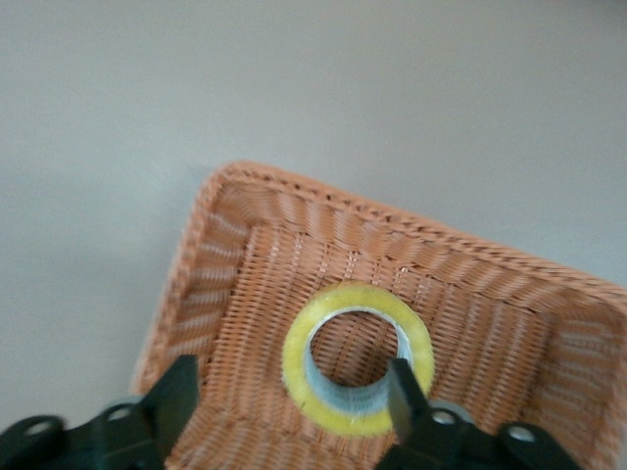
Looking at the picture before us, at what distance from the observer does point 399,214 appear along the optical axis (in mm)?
282

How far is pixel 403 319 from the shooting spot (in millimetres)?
283

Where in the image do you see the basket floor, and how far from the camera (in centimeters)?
[246,284], 34.1 centimeters

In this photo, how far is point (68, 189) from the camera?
0.35 m

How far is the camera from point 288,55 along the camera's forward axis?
1.139 ft

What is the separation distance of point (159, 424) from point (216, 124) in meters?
0.29

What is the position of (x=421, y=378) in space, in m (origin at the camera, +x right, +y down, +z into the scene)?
(0.078, 0.104, 0.281)

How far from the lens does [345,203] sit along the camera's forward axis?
0.937ft

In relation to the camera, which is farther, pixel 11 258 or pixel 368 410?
pixel 11 258

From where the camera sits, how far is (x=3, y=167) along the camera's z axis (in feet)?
1.16

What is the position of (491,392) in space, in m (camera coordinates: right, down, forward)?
(0.153, 0.134, 0.330)

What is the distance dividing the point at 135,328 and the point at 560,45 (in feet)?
1.52

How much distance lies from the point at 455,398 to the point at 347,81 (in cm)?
29.8

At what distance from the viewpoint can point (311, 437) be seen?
337 mm

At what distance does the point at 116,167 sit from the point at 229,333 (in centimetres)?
18.6

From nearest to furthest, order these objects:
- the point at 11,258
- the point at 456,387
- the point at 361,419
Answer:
the point at 361,419 < the point at 456,387 < the point at 11,258

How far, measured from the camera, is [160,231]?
1.145 feet

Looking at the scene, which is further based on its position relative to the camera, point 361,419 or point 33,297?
point 33,297
